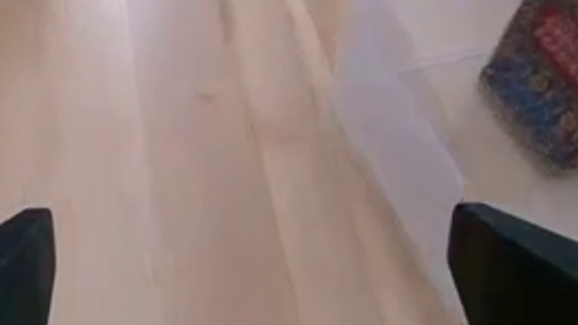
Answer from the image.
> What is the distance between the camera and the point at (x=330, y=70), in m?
Looks like 0.350 m.
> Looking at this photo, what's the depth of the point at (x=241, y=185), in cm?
Around 30.1 cm.
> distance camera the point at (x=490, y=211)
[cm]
Its depth is about 10.6 cm.
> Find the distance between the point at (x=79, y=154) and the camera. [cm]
It's about 29.4 cm away.
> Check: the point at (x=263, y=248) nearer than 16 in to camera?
Yes.
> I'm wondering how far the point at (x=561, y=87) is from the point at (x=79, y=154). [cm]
20.6 cm or so.
